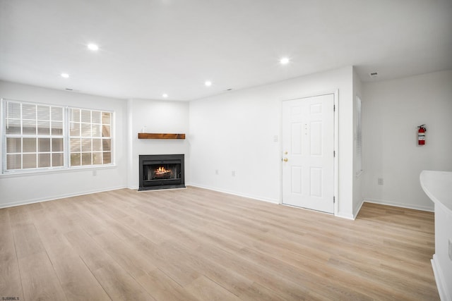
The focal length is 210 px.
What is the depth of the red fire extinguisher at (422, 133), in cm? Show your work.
Edges: (421, 124), (421, 145)
True span ≈ 38.8 cm
Span in pixels = 145 - 124 = 21 px
Depth = focal length × true span / span in pixels = 210 × 38.8 / 21 = 388.0 cm
